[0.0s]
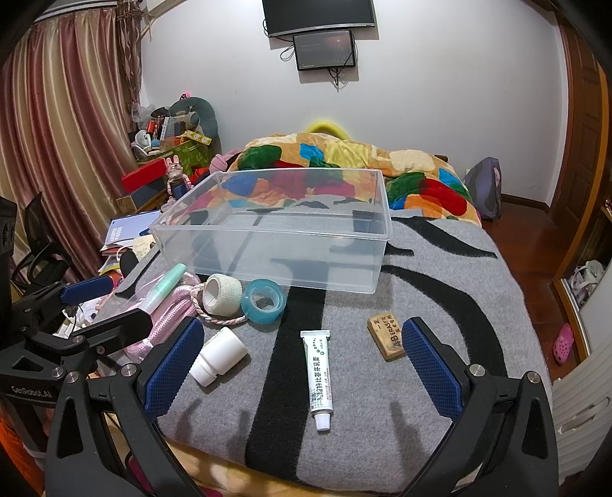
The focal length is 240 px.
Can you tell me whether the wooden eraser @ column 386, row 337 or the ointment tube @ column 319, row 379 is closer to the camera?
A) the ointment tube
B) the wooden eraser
A) the ointment tube

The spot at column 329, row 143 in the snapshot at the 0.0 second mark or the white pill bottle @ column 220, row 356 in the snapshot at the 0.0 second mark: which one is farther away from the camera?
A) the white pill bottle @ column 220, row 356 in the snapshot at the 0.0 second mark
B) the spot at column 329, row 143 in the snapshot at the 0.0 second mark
B) the spot at column 329, row 143 in the snapshot at the 0.0 second mark

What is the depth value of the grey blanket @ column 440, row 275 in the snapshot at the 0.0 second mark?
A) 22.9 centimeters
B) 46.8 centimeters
A) 22.9 centimeters

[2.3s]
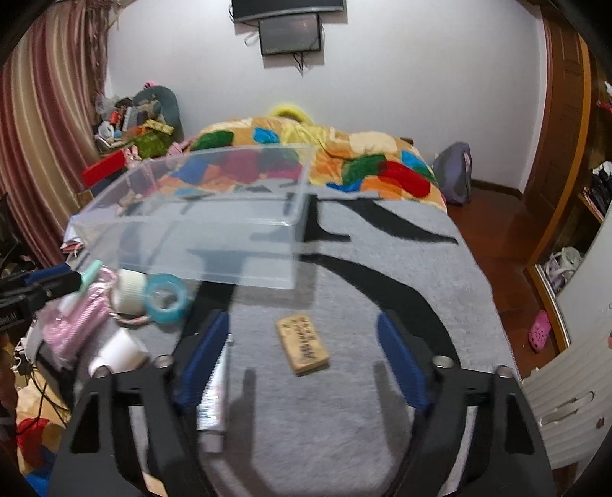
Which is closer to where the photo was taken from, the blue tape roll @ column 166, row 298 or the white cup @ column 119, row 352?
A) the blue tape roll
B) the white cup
B) the white cup

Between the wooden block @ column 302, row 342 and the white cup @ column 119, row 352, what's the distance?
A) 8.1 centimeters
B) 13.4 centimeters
B) 13.4 centimeters

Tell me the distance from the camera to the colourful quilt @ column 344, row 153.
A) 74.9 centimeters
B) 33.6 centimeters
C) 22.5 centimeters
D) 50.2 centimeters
A) 74.9 centimeters

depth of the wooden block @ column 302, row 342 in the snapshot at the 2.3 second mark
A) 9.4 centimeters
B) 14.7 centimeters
B) 14.7 centimeters

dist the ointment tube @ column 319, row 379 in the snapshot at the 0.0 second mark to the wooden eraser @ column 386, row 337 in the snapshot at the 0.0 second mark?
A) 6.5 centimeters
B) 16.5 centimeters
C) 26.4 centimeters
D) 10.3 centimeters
A) 6.5 centimeters

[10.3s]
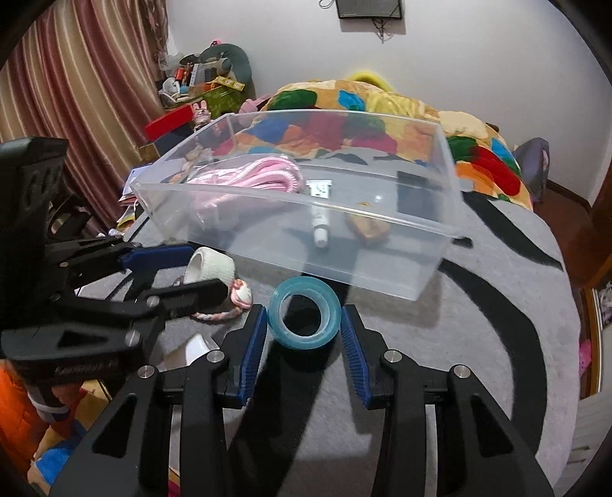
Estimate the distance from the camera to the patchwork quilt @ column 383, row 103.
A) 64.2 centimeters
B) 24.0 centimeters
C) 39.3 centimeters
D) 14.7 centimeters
A) 64.2 centimeters

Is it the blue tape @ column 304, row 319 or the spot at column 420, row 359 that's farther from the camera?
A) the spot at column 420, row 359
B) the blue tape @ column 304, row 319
B) the blue tape @ column 304, row 319

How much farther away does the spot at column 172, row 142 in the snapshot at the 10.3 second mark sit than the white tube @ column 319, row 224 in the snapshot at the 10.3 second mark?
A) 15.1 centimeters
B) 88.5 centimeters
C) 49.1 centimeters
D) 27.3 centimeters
B) 88.5 centimeters

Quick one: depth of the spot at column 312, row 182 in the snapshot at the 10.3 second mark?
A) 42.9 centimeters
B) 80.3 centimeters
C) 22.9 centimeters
C) 22.9 centimeters

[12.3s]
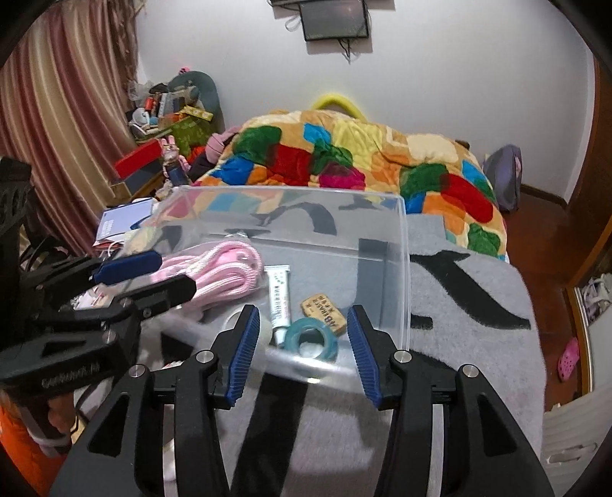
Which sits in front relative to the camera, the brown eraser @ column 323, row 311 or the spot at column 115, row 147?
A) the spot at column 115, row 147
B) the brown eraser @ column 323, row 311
B) the brown eraser @ column 323, row 311

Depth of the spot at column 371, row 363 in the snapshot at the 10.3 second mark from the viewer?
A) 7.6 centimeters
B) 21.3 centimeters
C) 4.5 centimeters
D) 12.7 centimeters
A) 7.6 centimeters

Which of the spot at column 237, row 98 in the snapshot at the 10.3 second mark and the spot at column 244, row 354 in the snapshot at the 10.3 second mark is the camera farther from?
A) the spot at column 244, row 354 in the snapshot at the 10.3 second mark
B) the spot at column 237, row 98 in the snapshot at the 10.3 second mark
B) the spot at column 237, row 98 in the snapshot at the 10.3 second mark

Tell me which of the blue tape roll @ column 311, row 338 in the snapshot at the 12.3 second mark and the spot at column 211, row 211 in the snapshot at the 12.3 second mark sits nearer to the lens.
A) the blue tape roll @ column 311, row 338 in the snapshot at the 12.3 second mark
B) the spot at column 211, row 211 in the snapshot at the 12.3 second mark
A) the blue tape roll @ column 311, row 338 in the snapshot at the 12.3 second mark

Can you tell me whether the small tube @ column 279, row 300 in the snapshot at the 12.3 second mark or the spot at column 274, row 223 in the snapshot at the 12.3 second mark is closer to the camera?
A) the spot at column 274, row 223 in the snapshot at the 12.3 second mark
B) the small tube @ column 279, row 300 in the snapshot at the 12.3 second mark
B) the small tube @ column 279, row 300 in the snapshot at the 12.3 second mark

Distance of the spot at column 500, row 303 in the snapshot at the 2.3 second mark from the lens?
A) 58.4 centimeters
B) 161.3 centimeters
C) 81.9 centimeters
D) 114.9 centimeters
C) 81.9 centimeters

